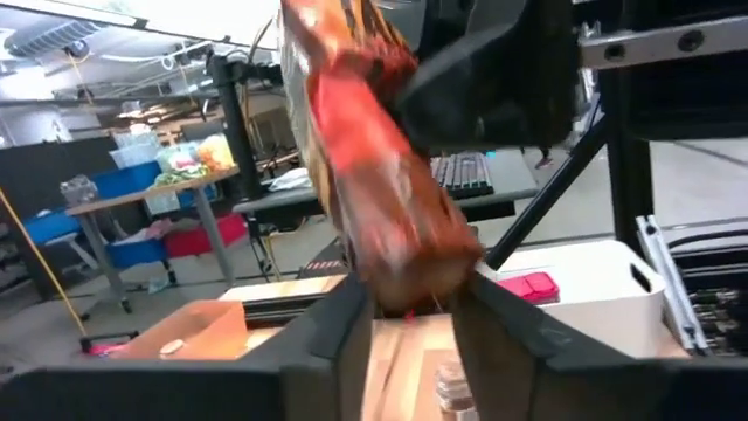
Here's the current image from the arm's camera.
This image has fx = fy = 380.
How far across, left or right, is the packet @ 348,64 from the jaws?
17 mm left
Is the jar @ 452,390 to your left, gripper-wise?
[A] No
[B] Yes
[A] No
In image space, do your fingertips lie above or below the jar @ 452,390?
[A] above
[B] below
[A] above
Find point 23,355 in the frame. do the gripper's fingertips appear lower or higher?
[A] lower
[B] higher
[B] higher
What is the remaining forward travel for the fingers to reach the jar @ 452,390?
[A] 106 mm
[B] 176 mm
[B] 176 mm
